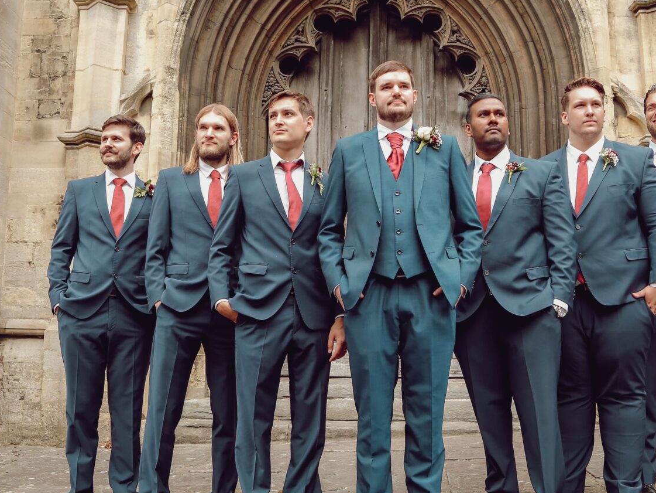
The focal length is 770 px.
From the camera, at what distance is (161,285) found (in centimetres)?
371

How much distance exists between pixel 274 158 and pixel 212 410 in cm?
118

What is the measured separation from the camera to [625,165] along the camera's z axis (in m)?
3.63

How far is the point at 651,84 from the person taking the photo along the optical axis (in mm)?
7266

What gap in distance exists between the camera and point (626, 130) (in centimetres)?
721

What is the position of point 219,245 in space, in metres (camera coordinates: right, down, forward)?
(-0.48, 0.00, 3.49)

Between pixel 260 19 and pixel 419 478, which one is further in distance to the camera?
pixel 260 19

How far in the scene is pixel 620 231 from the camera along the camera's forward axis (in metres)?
3.54

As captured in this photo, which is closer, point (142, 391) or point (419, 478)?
point (419, 478)

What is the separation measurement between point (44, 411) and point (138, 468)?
370 cm

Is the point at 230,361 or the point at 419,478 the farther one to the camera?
the point at 230,361

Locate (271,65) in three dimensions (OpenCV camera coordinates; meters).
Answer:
(-0.63, -2.06, 8.76)

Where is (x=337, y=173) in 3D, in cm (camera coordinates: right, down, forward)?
(4, -31, 330)

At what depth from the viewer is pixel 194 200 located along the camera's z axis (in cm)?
376

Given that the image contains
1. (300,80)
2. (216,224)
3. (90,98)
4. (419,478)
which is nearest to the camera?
(419,478)

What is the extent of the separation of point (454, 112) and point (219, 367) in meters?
5.79

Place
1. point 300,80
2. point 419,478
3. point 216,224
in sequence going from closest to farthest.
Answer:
1. point 419,478
2. point 216,224
3. point 300,80

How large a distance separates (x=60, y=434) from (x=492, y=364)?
498 centimetres

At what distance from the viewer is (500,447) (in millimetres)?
3342

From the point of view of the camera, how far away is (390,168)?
3.26m

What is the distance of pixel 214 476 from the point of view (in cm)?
367

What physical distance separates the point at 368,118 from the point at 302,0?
1526 millimetres

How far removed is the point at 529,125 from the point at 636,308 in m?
4.97
